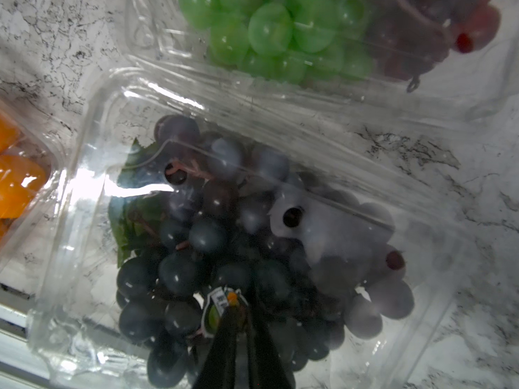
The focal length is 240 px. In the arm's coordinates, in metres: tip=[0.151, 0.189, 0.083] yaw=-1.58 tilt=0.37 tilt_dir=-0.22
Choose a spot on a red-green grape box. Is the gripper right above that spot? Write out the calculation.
Red-green grape box: at (279, 28)
Where the gripper would land: (235, 252)
Offset right in the picture ~ 0.014 m
Offset up in the picture ~ 0.110 m
Picture right, in the arm's axes = (cos(yaw), sin(yaw)) = (cos(-1.58), sin(-1.58)) = (-0.009, -1.000)
Picture up, in the arm's axes = (-sin(yaw), cos(yaw)) = (1.000, -0.009)
Move = offset right * picture right + offset up * picture up = 0.014 * (-0.009, -1.000) + 0.110 * (1.000, -0.009) = (0.110, -0.015) m
New position = tip + move = (0.151, 0.189) + (0.110, -0.015) = (0.261, 0.174) m
Distance to move = sqrt(0.110**2 + (-0.015)**2) = 0.111 m
Lined up (within 0.02 m)? 0.111 >= 0.02, so no
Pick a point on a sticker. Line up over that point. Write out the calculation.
Sticker: at (220, 307)
Where the gripper would land: (235, 252)
Offset right in the picture ~ -0.010 m
Offset up in the picture ~ 0.009 m (as if seen from straight overhead; perspective puts the point's pixel below the landing spot)
Picture right, in the arm's axes = (cos(yaw), sin(yaw)) = (cos(-1.58), sin(-1.58)) = (-0.009, -1.000)
Picture up, in the arm's axes = (-sin(yaw), cos(yaw)) = (1.000, -0.009)
Move = offset right * picture right + offset up * picture up = -0.010 * (-0.009, -1.000) + 0.009 * (1.000, -0.009) = (0.009, 0.010) m
New position = tip + move = (0.151, 0.189) + (0.009, 0.010) = (0.160, 0.199) m
Distance to move = sqrt(0.009**2 + 0.010**2) = 0.013 m
Already lined up (within 0.02 m)? 0.013 < 0.02, so yes
